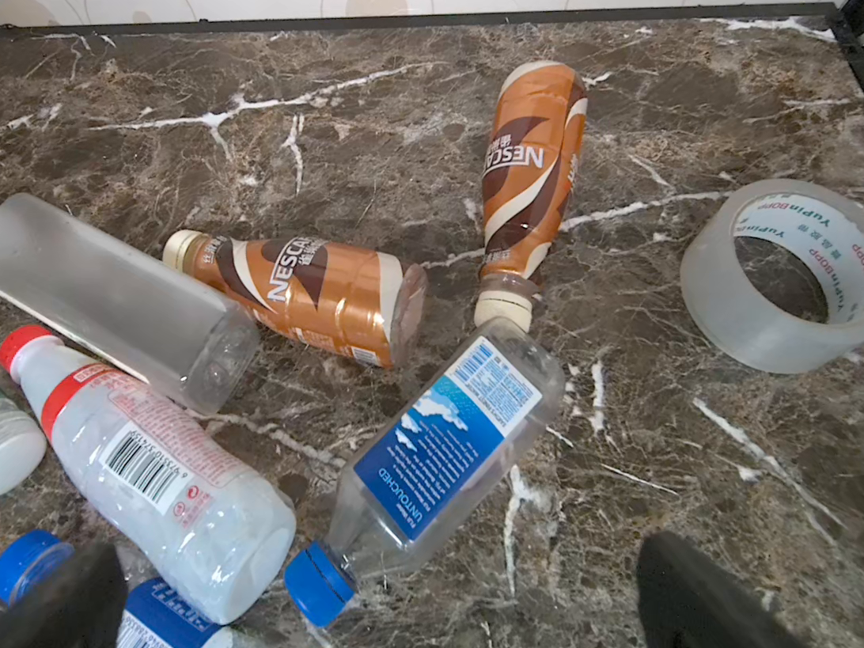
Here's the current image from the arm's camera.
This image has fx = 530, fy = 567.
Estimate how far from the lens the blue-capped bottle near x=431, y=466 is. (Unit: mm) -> 244 millimeters
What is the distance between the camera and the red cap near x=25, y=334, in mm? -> 314 millimeters
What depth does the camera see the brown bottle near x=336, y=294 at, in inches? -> 11.0 inches
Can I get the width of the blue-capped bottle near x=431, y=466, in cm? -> 5.2 centimeters
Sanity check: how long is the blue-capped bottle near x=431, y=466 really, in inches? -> 6.3 inches
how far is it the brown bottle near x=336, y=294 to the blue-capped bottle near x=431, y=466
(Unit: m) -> 0.092 meters
